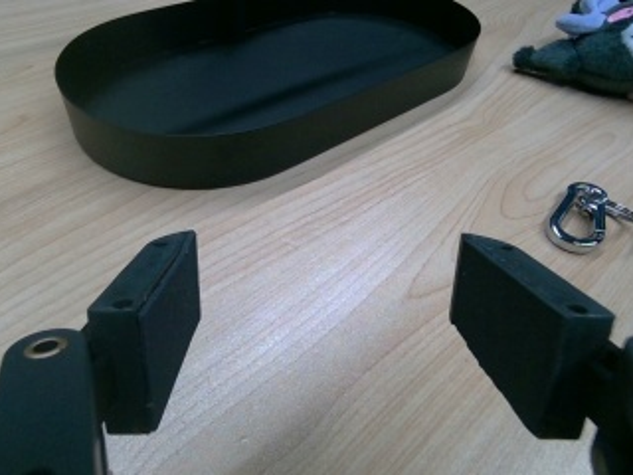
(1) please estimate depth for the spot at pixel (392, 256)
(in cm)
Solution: 19.0cm from the camera.
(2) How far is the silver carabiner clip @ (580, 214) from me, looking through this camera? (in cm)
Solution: The silver carabiner clip @ (580, 214) sits about 22.0cm away.
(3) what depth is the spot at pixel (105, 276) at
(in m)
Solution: About 0.166m from the camera.
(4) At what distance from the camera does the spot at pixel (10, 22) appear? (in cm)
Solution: About 31.9cm.
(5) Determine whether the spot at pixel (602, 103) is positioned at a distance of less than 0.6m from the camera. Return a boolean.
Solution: True
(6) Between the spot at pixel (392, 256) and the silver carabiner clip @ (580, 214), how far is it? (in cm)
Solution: About 10.4cm apart.
